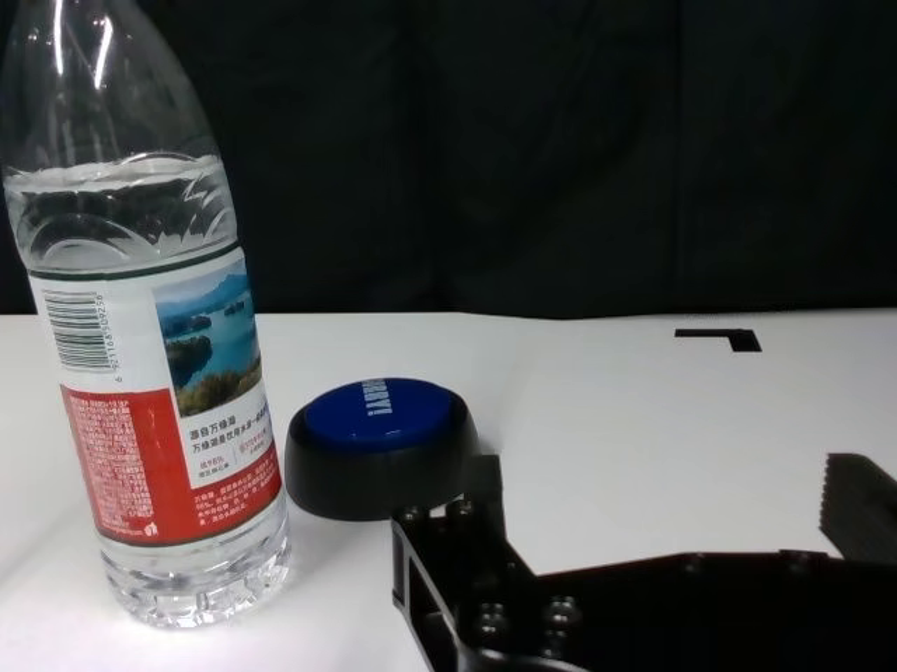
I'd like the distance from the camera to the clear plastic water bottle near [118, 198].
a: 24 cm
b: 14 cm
a
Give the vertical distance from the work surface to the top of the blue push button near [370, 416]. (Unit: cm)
4 cm
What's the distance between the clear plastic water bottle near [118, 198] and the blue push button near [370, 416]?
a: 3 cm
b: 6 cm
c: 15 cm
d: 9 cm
c
